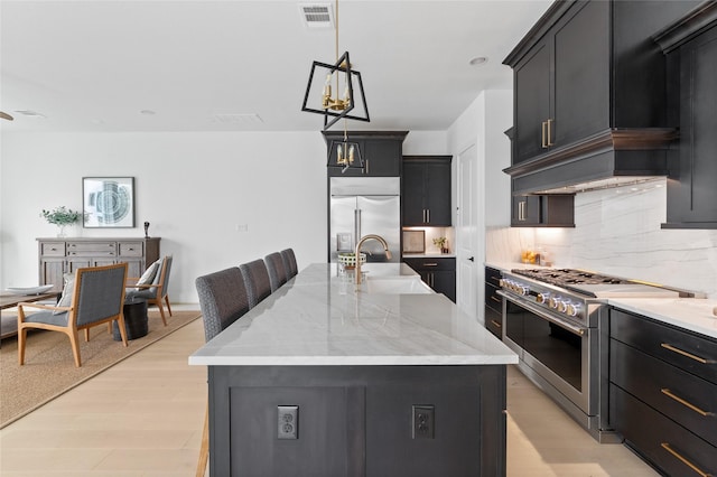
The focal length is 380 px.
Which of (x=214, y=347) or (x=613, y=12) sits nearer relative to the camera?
(x=214, y=347)

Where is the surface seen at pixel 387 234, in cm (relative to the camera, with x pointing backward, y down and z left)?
(-530, -5, -40)

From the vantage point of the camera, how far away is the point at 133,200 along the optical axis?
6.14 metres

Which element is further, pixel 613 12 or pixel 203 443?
pixel 613 12

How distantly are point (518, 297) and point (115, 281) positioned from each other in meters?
3.76

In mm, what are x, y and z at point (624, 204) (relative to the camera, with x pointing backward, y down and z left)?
(-2754, -249, -1935)

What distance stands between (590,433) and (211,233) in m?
5.59

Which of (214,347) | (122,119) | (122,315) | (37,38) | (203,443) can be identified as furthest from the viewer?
(122,119)

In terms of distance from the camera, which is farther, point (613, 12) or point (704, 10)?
point (613, 12)

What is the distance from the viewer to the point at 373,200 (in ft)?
17.5

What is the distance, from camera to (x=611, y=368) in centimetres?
214

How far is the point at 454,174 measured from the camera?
18.1 feet

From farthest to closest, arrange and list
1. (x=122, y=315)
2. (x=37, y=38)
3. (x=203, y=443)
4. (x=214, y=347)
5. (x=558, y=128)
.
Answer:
(x=122, y=315), (x=37, y=38), (x=558, y=128), (x=203, y=443), (x=214, y=347)

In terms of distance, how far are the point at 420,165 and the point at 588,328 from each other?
3865 mm

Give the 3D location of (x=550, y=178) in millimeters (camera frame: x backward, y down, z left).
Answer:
(-2736, -433, -1389)

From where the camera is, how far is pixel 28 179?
6207 mm

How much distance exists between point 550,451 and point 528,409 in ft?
1.64

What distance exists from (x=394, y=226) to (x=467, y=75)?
7.22 feet

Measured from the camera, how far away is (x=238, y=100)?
460 cm

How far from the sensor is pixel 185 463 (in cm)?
203

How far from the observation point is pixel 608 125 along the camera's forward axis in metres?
2.08

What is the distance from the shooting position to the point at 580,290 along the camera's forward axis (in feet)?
7.60

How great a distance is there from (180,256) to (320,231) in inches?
91.3
